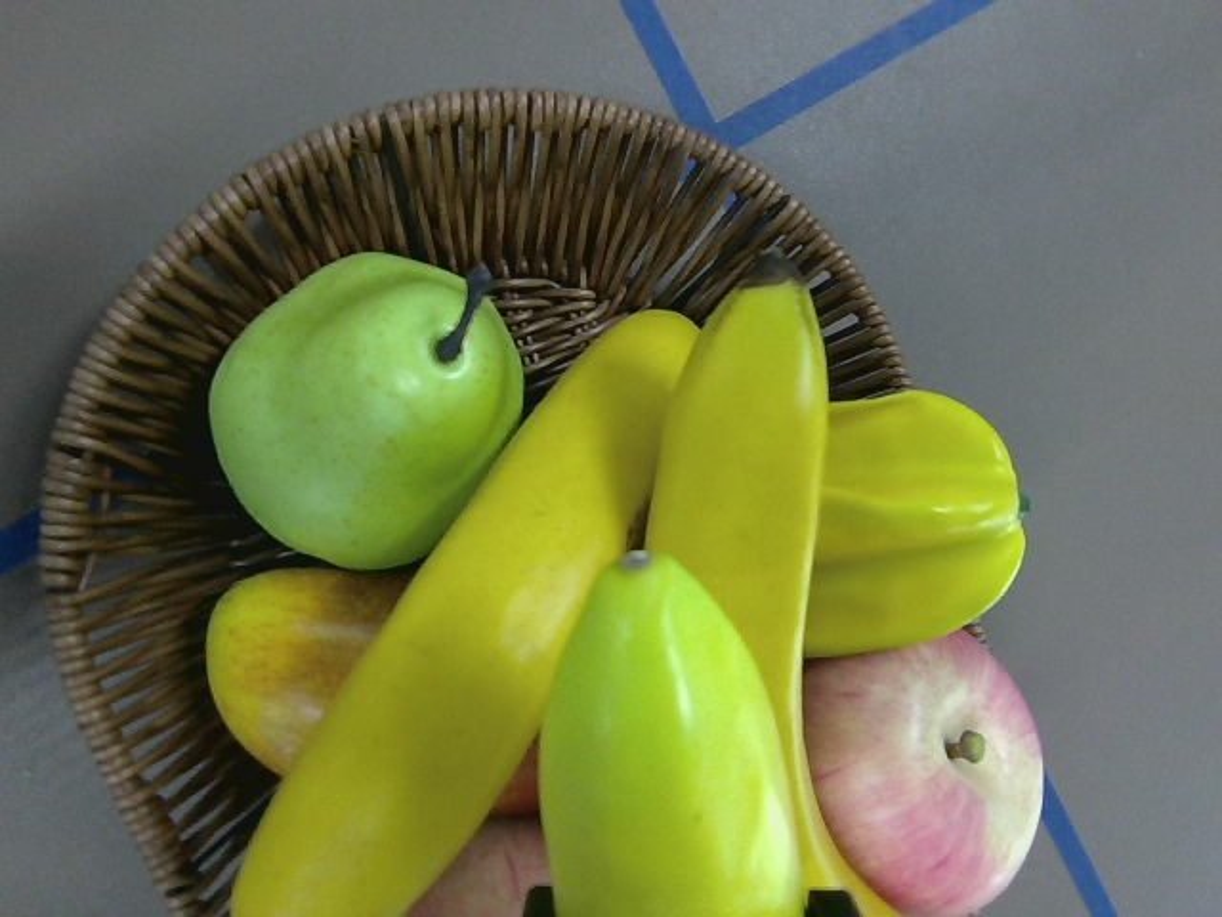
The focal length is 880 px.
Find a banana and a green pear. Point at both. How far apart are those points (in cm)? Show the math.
Banana: at (430, 725), depth ≈ 16.8 cm
Green pear: at (367, 400), depth ≈ 17.5 cm
Gap in the image plane ≈ 6.4 cm
Depth gap = 17.5 − 16.8 = 0.7 cm
Distance = √(gap in the image plane² + depth gap²) = √(6.4² + 0.7²) = 6.4 cm
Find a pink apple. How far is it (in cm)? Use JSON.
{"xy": [936, 826], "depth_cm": 20.4}
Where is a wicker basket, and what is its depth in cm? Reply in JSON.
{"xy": [604, 211], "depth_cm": 24.7}
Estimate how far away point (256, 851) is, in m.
0.171
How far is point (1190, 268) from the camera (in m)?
0.334
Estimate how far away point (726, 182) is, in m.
0.241
